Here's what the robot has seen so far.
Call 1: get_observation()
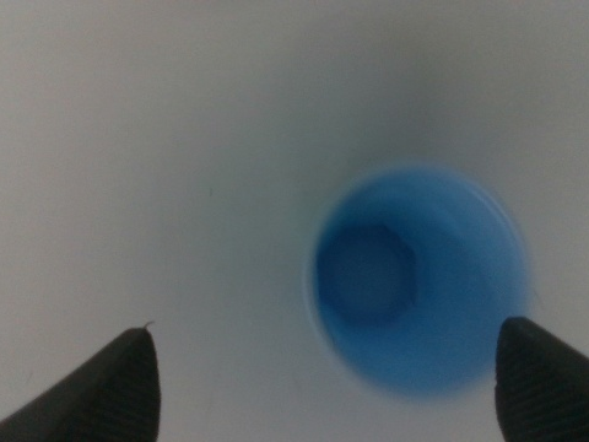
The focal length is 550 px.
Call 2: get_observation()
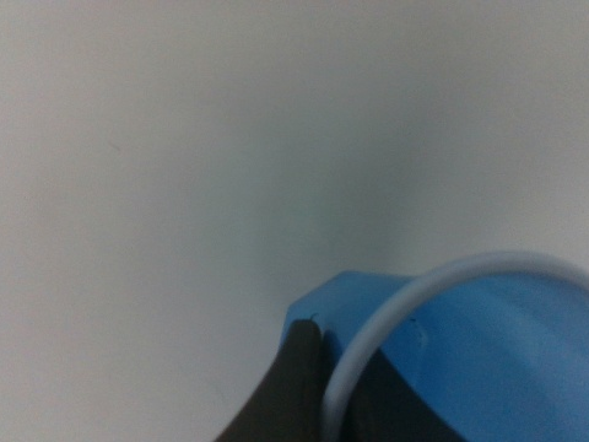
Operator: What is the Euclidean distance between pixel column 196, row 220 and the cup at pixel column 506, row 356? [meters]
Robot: roughly 0.11 m
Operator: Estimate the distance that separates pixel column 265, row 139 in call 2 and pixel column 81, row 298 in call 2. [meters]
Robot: roughly 0.08 m
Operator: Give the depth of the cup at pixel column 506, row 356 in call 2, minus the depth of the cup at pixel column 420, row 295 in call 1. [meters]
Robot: -0.07 m
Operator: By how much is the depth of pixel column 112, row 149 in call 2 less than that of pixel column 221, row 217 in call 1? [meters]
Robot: 0.05 m
